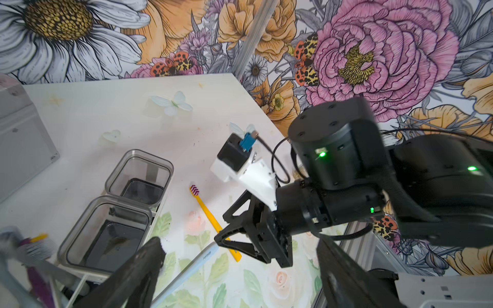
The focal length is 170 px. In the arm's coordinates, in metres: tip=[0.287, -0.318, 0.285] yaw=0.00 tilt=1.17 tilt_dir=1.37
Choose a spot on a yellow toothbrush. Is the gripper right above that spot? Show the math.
Yellow toothbrush: pixel (194, 189)
Spot straight below the gripper: (170, 277)
Error right in the image: about 0.014 m
Error up in the image: about 0.152 m
Image right, in the arm's axes = (cos(yaw), sin(yaw)) = (cos(0.00), sin(0.00)) = (1.000, 0.000)
Image up, in the arm's axes = (-sin(yaw), cos(yaw)) = (0.000, 1.000)
Move = error right * image right + error up * image up = 0.014 * (1.000, 0.000) + 0.152 * (0.000, 1.000) = (0.014, 0.152) m
New position = tip + move = (0.287, -0.318) + (0.014, 0.152) = (0.301, -0.166) m
Length of the move = sqrt(0.014^2 + 0.152^2) = 0.153 m
Lined up (within 0.02 m)? 0.153 >= 0.02, so no
